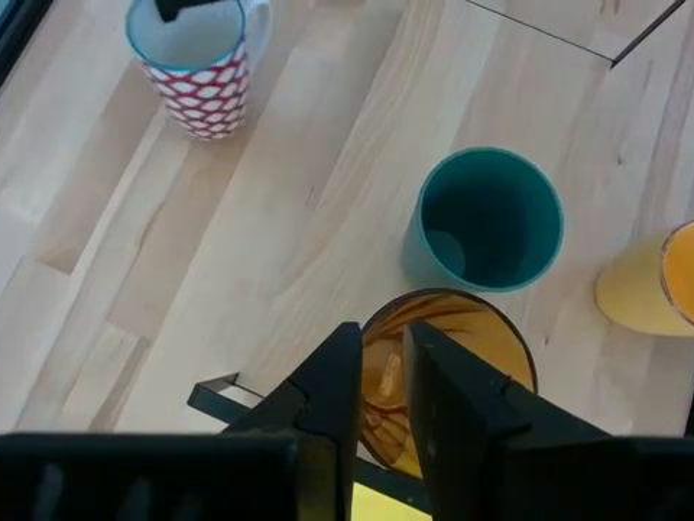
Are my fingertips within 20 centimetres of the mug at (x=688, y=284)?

no

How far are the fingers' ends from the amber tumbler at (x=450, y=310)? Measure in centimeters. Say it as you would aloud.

fifteen centimetres

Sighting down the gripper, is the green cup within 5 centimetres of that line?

no

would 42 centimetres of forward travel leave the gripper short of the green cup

no

